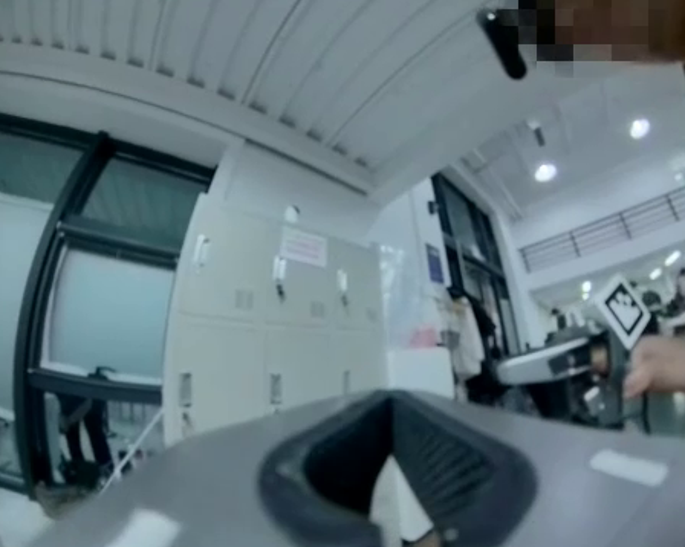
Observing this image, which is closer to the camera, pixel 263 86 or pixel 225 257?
pixel 225 257

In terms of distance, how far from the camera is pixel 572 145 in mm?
3253

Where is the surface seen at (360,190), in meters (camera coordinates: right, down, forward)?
(0.144, -0.753, 2.009)

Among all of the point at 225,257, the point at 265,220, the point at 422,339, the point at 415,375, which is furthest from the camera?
the point at 422,339

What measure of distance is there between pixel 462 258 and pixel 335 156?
2.653 metres

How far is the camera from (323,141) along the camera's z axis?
172.5 centimetres

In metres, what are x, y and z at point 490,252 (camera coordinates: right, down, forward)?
(3.322, -0.490, 4.528)

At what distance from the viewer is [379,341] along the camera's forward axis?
105.3cm

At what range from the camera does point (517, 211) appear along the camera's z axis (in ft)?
16.877

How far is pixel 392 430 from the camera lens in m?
0.095

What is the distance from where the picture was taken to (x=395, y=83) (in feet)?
4.022

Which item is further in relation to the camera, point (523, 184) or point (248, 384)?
point (523, 184)

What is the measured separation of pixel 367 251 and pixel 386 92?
1115 mm

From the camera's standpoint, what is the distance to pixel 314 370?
0.839 m

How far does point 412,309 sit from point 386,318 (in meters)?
0.377

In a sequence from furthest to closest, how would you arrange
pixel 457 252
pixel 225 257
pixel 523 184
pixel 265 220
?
pixel 523 184 > pixel 457 252 > pixel 265 220 > pixel 225 257

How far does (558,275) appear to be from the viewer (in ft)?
13.974

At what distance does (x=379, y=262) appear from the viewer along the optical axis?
1.221m

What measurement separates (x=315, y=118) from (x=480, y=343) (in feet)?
7.290

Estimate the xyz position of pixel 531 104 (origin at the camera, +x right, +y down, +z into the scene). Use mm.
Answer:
(1110, -1079, 933)

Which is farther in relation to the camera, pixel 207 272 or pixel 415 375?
pixel 415 375

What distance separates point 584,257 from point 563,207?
1505 mm

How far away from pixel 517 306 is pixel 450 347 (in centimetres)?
380.7
